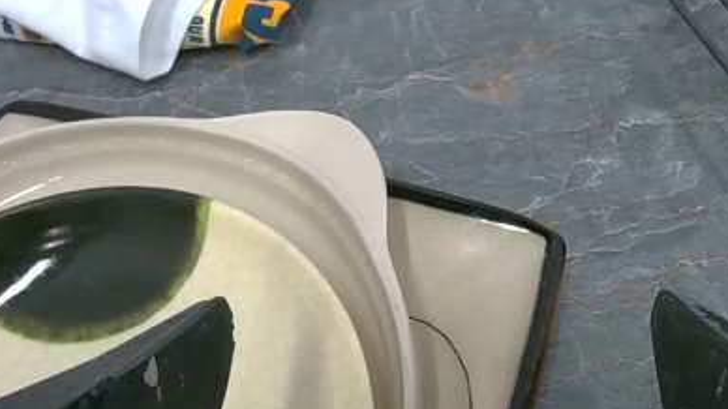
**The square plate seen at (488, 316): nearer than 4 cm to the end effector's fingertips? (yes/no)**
no

